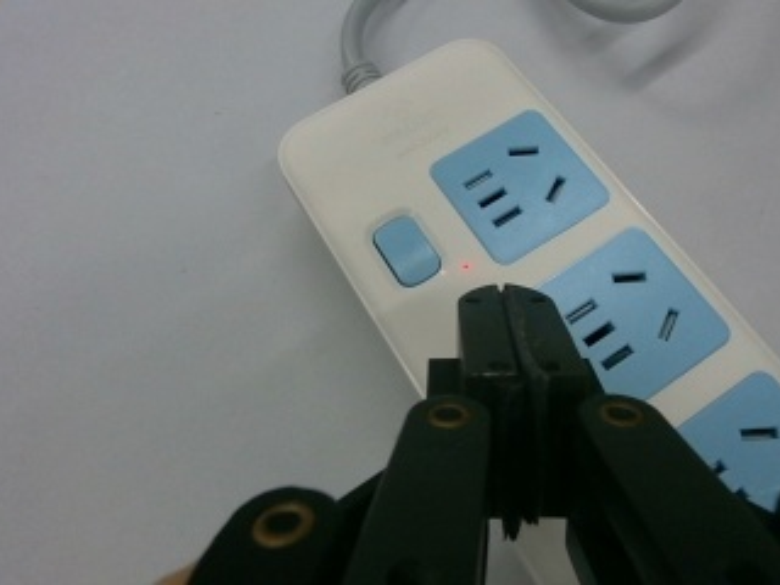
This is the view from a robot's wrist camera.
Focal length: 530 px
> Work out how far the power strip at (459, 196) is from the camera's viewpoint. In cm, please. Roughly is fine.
13 centimeters
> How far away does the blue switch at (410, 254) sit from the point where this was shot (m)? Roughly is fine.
0.13 meters
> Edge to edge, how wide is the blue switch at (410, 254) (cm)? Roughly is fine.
1 centimeter
